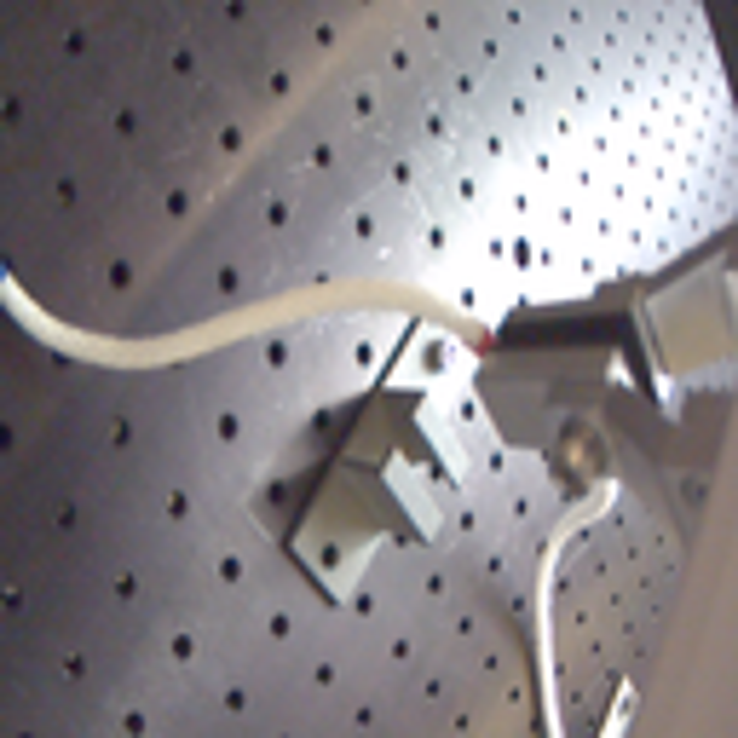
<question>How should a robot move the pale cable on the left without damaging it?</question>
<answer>Grip it gently along its length and avoid pulling hard or bending it sharply where it connects.</answer>
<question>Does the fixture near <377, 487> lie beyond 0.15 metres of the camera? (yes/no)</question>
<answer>yes</answer>
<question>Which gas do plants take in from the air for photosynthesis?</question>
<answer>Carbon dioxide</answer>
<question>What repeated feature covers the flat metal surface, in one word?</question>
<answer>Holes</answer>
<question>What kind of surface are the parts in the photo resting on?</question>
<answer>They are on a grey metal plate with a regular grid of holes.</answer>
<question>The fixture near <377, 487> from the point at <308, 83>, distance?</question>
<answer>0.106 metres</answer>
